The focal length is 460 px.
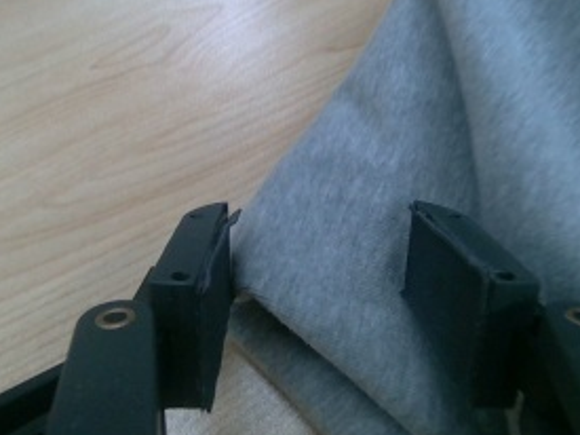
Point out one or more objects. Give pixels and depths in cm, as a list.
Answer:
- grey cloth [509, 119]: 12.4 cm

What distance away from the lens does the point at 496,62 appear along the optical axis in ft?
0.398

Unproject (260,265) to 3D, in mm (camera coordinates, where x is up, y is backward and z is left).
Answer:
(-10, -102, 7)

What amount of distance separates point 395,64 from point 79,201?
0.355ft

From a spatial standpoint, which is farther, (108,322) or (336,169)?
(336,169)

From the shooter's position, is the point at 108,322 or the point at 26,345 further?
the point at 26,345

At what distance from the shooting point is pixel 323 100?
0.167m

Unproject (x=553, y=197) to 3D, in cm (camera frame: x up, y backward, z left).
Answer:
(0.4, -9.3, -5.2)

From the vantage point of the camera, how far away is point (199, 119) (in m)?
0.160

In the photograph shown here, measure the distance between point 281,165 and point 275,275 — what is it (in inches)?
1.54

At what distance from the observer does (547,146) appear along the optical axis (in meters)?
0.102

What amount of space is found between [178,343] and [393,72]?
0.357ft

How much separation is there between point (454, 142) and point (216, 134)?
0.253ft

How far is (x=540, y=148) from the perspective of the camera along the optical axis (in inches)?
4.11

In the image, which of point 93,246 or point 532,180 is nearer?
point 532,180

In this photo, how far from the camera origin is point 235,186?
146mm

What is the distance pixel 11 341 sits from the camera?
4.61 inches

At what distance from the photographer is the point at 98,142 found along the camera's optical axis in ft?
0.501
